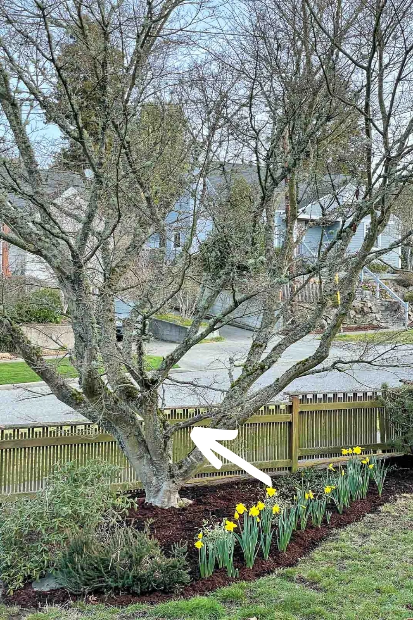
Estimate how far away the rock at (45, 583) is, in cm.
377.1
